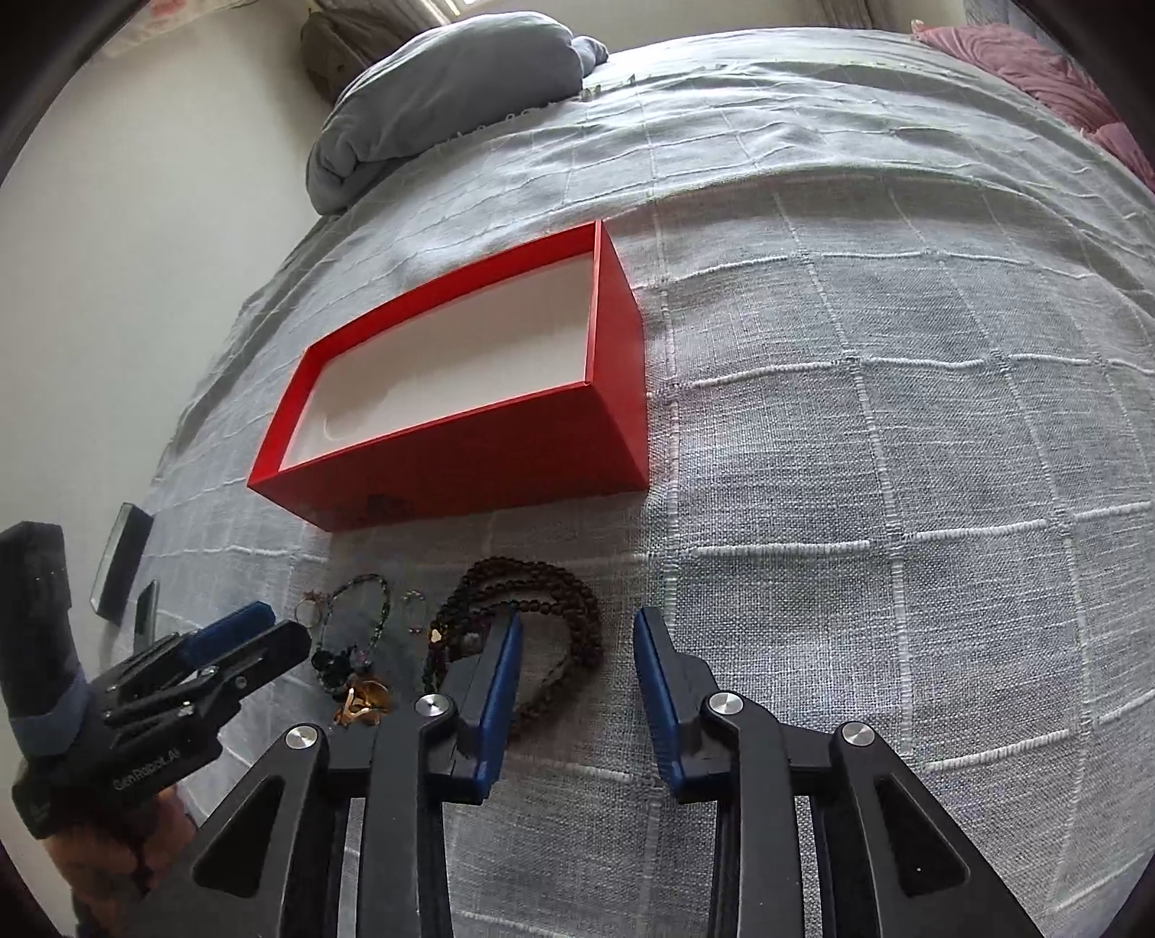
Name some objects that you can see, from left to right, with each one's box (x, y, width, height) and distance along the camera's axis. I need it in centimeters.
1. red box: [248, 222, 400, 309], 14.9 cm
2. dark beaded bracelet: [302, 574, 89, 127], 16.8 cm
3. gold jewelry piece: [334, 678, 57, 49], 15.7 cm
4. dark beaded bracelet: [423, 557, 180, 183], 15.7 cm

